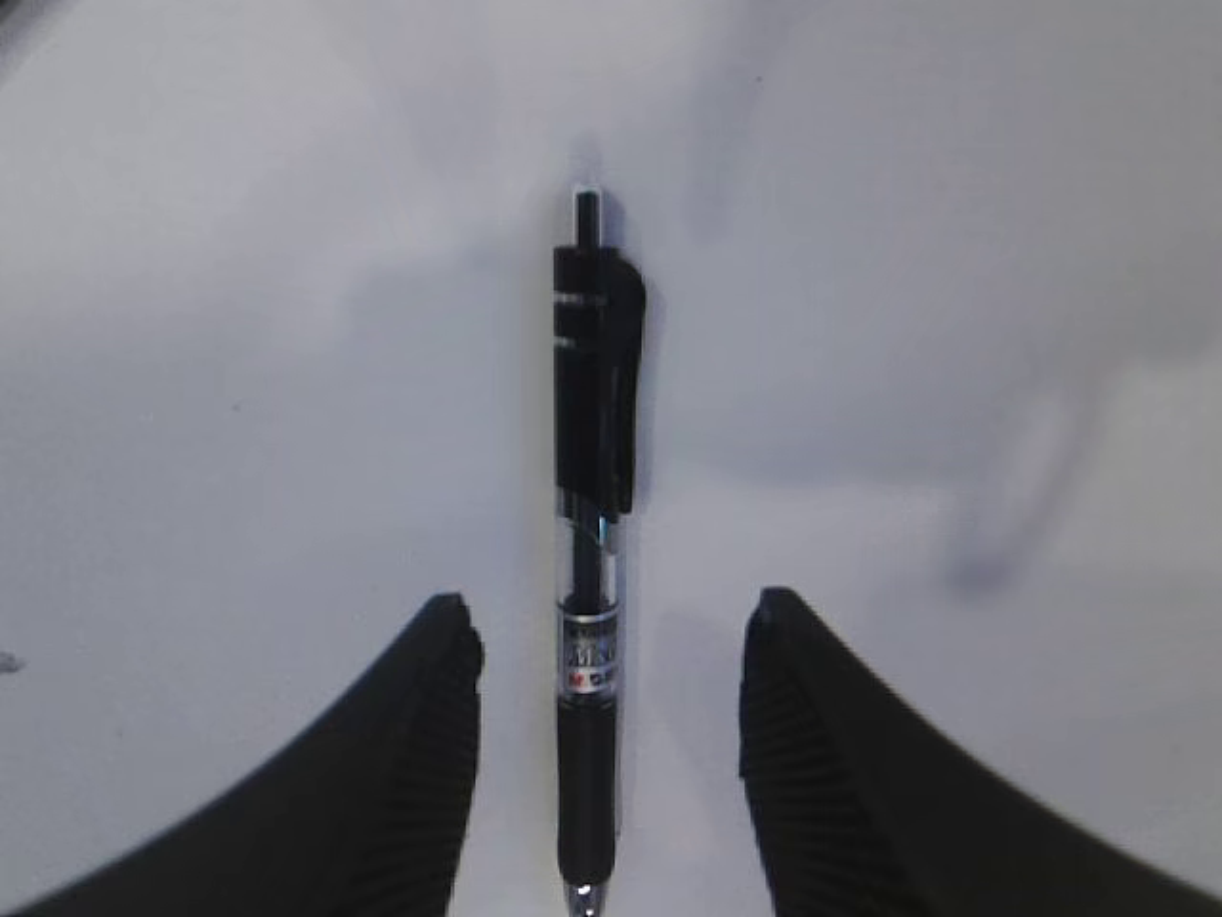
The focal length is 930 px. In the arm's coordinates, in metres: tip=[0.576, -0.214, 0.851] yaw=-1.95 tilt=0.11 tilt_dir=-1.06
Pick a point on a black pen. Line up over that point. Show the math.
Black pen: pixel (600, 291)
Where the gripper would land: (582, 472)
Offset right in the image ≈ 0.004 m
Offset up in the image ≈ 0.032 m
Image right, in the arm's axes = (cos(yaw), sin(yaw)) = (cos(-1.95), sin(-1.95)) = (-0.370, -0.929)
Image up, in the arm's axes = (-sin(yaw), cos(yaw)) = (0.929, -0.370)
Move = offset right × image right + offset up × image up = 0.004 × (-0.370, -0.929) + 0.032 × (0.929, -0.370) = (0.028, -0.016) m
New position = tip + move = (0.576, -0.214) + (0.028, -0.016) = (0.604, -0.230) m
Length of the move = √(0.028² + (-0.016)²) = 0.032 m
Lined up to begin with (within 0.02 m)? 0.032 ≥ 0.02, so no
